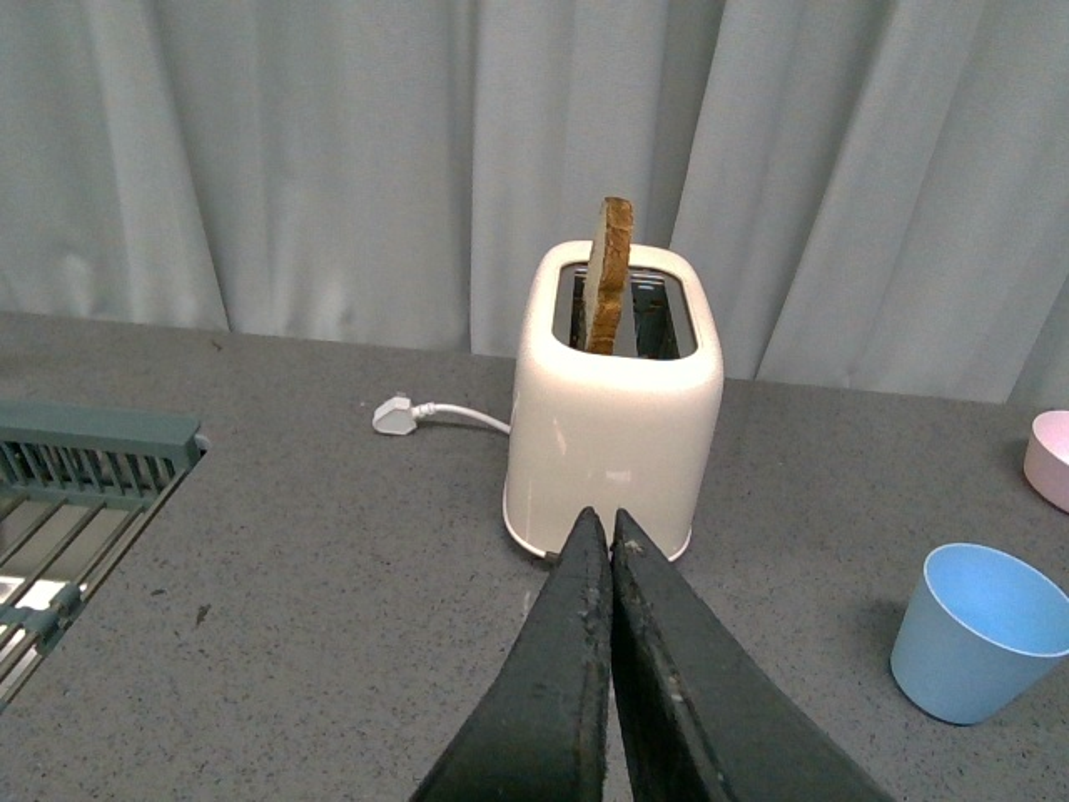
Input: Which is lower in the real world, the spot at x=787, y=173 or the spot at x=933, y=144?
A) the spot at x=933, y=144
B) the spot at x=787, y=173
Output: B
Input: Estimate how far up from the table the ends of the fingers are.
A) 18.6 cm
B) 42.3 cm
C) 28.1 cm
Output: C
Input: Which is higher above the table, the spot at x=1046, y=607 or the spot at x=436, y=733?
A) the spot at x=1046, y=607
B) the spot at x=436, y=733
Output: A
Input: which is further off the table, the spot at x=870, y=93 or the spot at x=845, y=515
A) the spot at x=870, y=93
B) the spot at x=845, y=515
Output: A
